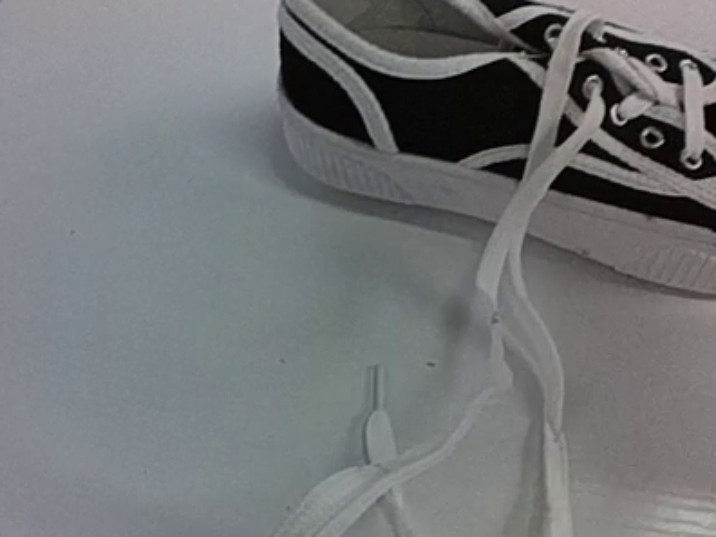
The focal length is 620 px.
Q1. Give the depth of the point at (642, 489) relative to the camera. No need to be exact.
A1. 8 inches

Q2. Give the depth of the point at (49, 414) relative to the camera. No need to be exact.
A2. 10 inches

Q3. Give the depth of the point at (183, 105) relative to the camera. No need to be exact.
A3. 12 inches

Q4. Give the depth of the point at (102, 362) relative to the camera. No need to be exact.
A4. 10 inches

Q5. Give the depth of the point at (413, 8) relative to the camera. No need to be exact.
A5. 9 inches

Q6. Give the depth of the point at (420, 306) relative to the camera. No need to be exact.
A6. 10 inches

